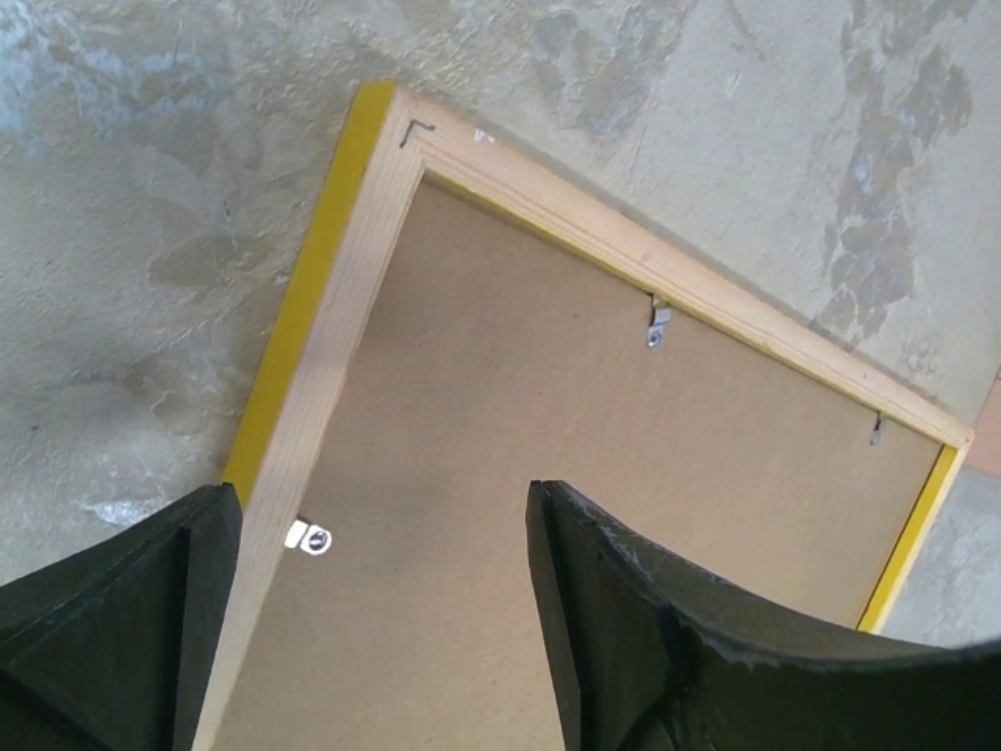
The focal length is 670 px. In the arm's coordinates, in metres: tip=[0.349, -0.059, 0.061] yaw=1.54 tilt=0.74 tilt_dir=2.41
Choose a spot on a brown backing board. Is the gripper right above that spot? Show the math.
Brown backing board: at (509, 384)
Going straight down, the gripper lands at: (322, 445)
Offset right in the picture ≈ 0.068 m
Offset up in the picture ≈ 0.004 m
Picture right, in the arm's axes = (cos(yaw), sin(yaw)) = (cos(1.54), sin(1.54)) = (0.031, 1.000)
Picture up, in the arm's axes = (-sin(yaw), cos(yaw)) = (-1.000, 0.031)
Move = offset right × picture right + offset up × picture up = 0.068 × (0.031, 1.000) + 0.004 × (-1.000, 0.031) = (-0.002, 0.068) m
New position = tip + move = (0.349, -0.059) + (-0.002, 0.068) = (0.347, 0.009) m
Length of the move = √((-0.002)² + 0.068²) = 0.068 m
Lined up (within 0.02 m)? 0.068 ≥ 0.02, so no
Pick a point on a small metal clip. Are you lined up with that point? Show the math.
Small metal clip: at (660, 316)
Going straight down, the gripper lands at: (322, 445)
Offset right in the picture ≈ 0.130 m
Offset up in the picture ≈ 0.021 m
Picture right, in the arm's axes = (cos(yaw), sin(yaw)) = (cos(1.54), sin(1.54)) = (0.031, 1.000)
Picture up, in the arm's axes = (-sin(yaw), cos(yaw)) = (-1.000, 0.031)
Move = offset right × picture right + offset up × picture up = 0.130 × (0.031, 1.000) + 0.021 × (-1.000, 0.031) = (-0.017, 0.131) m
New position = tip + move = (0.349, -0.059) + (-0.017, 0.131) = (0.332, 0.072) m
Length of the move = √((-0.017)² + 0.131²) = 0.132 m
Lined up (within 0.02 m)? 0.132 ≥ 0.02, so no
